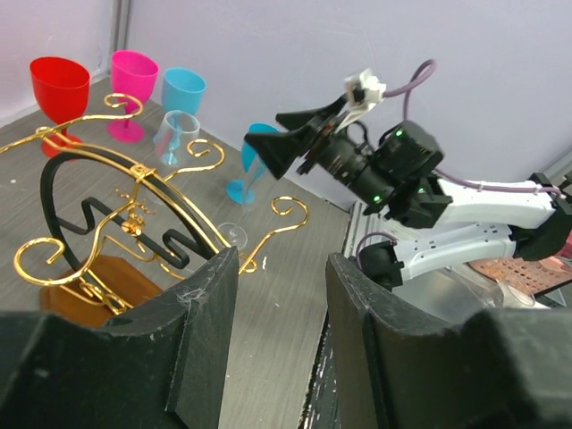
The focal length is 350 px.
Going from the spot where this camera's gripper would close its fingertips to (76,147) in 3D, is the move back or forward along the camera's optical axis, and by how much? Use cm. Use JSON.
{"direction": "forward", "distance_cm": 20.2}

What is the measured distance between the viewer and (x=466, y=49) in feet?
2.209

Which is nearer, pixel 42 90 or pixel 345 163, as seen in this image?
pixel 345 163

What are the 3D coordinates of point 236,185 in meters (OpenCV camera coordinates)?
(-0.113, -0.070, 0.796)

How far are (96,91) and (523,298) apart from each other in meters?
1.149

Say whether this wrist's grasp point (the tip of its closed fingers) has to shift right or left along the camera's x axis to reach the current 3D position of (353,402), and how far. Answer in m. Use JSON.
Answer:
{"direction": "right", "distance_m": 0.020}

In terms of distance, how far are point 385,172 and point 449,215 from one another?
0.402 feet

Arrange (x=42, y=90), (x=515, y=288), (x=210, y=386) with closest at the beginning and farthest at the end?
(x=210, y=386), (x=42, y=90), (x=515, y=288)

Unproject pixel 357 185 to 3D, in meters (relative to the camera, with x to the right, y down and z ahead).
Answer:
(0.094, -0.041, 0.466)

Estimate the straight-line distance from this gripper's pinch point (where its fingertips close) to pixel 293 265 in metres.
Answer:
0.581

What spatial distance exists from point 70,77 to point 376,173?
0.539 metres

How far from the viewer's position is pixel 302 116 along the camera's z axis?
0.538 metres

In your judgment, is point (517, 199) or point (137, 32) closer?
point (517, 199)

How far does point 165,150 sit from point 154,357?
598 mm

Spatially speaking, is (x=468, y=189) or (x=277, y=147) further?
(x=468, y=189)

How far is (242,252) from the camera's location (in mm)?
688

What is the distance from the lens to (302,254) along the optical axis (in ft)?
2.475

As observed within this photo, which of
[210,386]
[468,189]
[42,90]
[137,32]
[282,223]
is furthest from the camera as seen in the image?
[137,32]

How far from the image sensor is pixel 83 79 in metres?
0.586

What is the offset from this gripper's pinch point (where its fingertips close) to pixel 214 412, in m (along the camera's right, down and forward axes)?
(-0.019, 0.043, -0.044)

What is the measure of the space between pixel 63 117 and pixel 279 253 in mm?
461

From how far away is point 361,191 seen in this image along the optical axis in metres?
0.469

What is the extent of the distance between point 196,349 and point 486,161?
874 millimetres

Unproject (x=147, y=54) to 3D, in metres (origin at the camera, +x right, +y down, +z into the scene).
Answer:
(-0.350, -0.407, 0.871)

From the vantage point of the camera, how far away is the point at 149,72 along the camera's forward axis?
0.693 metres

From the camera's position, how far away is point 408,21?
67.3 centimetres

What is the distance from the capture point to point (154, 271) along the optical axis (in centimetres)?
58.5
